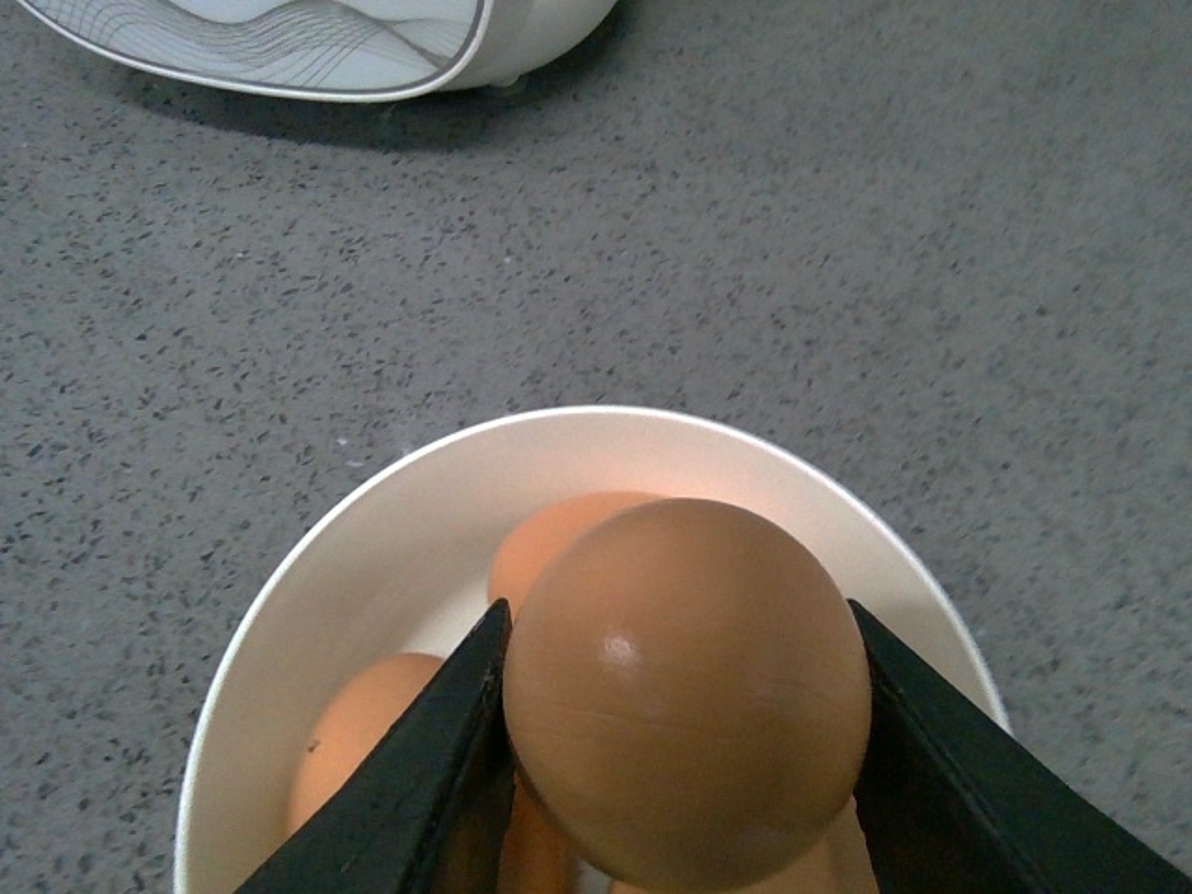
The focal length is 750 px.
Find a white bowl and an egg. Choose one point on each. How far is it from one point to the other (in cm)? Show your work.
White bowl: at (382, 578), depth ≈ 12.6 cm
Egg: at (690, 669), depth ≈ 7.2 cm
Difference in the image plane ≈ 4.5 cm
Depth difference = 12.6 - 7.2 = 5.4 cm
Total distance = √(difference in the image plane² + depth difference²) = √(4.5² + 5.4²) = 7.0 cm
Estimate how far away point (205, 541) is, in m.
0.16
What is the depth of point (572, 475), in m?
0.13
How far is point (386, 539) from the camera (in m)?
0.12
